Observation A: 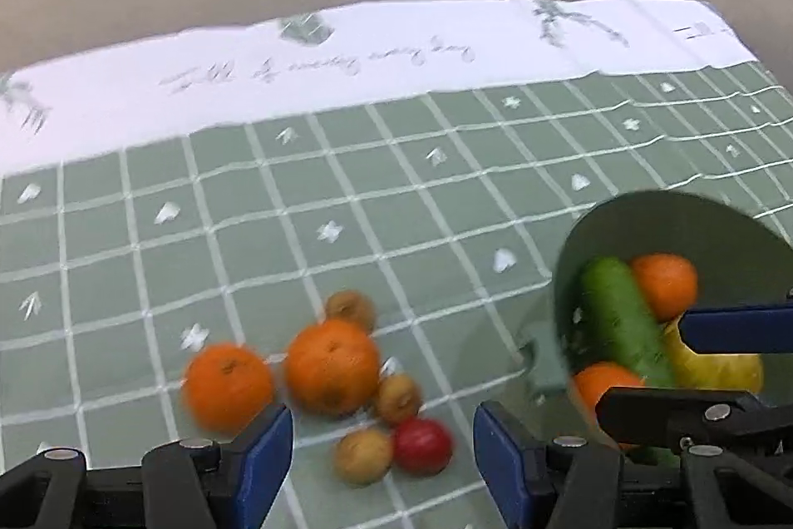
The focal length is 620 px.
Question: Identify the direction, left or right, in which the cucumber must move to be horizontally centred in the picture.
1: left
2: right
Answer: 1

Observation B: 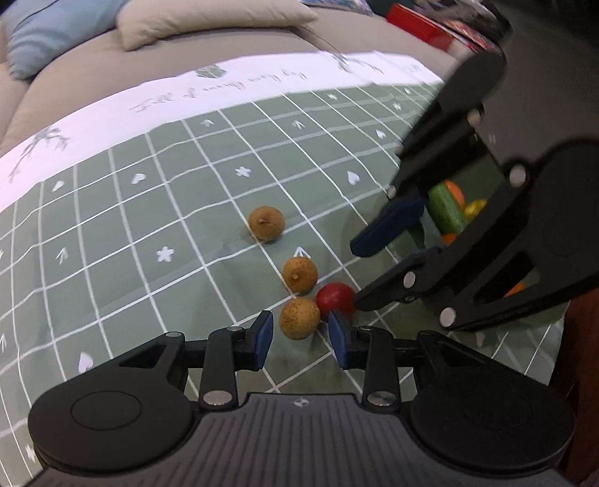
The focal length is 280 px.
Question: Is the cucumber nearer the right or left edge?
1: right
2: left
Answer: 1

